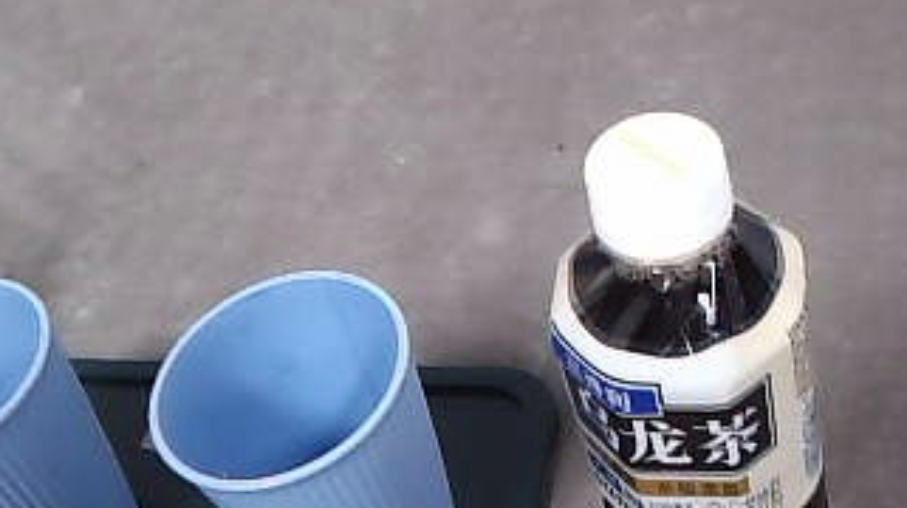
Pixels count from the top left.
The dark tea bottle at pixel x=682, y=292 is bigger than the white cap at pixel x=656, y=173 in real life: false or true?

true

If you slide a sheet of paper up over the printed photo from its bottom edge, which of the dark tea bottle at pixel x=682, y=292 or the white cap at pixel x=656, y=173 gets hidden first?

the dark tea bottle

Scanning this photo from bottom to top, which do you reach first, the white cap at pixel x=656, y=173 or the dark tea bottle at pixel x=682, y=292?

the dark tea bottle

Answer false or true: the white cap at pixel x=656, y=173 would be the shorter one if set beside the dark tea bottle at pixel x=682, y=292.

true

